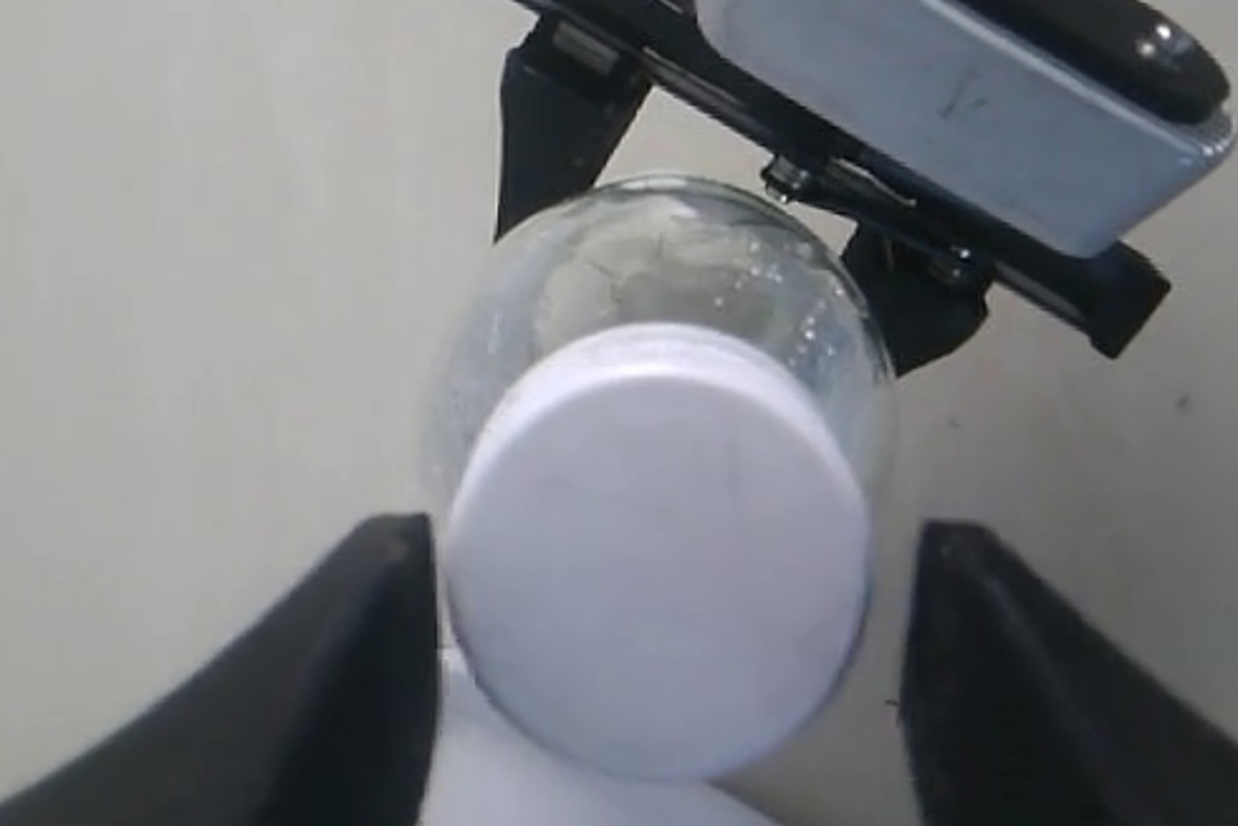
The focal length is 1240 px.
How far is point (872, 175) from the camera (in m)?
0.231
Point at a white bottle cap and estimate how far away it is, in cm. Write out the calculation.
Location: (658, 551)
Edge pixels: (465, 474), (859, 631)
Size in the image = √((859 − 465)² + (631 − 474)²) = 424 px
Physical size ≈ 3.7 cm
Depth = focal length × physical size ÷ size in the image = 1240 × 3.7 ÷ 424 = 10.8 cm
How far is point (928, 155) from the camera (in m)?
0.171
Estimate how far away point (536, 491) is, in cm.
10.8
